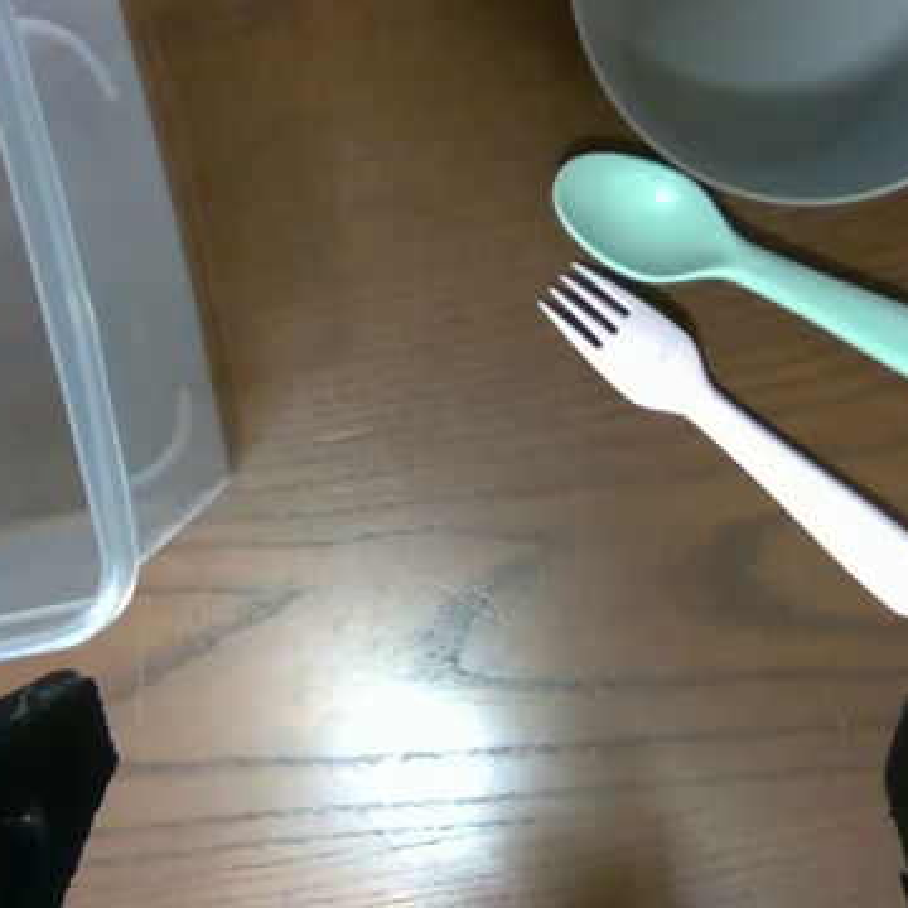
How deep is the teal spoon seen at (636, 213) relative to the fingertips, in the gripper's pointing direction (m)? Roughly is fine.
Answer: About 0.17 m along the axis.
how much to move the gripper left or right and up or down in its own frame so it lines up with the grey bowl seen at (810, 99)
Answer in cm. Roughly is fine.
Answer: It's 9 cm to the right and 7 cm up in the gripper's frame.
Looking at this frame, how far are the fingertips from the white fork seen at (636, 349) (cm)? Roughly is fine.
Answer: 17 cm from the fingertips.
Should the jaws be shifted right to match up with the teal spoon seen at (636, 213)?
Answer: yes
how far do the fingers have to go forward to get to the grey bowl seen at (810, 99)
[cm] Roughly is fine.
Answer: The grey bowl seen at (810, 99): 19 cm.
